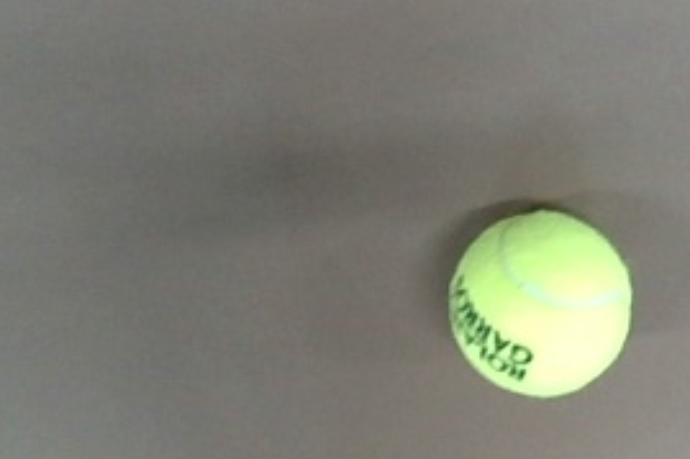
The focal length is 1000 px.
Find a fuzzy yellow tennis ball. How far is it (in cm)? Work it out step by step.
Position in the image: (539, 285)
Edges: (539, 211), (539, 396)
Size in the image = 396 - 211 = 185 px
True size ≈ 6.7 cm
Distance = focal length · true size / size in the image = 1000 · 6.7 / 185 = 36.2 cm
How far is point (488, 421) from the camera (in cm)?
43.6
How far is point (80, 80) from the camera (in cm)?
37.5
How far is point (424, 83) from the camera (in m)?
0.374
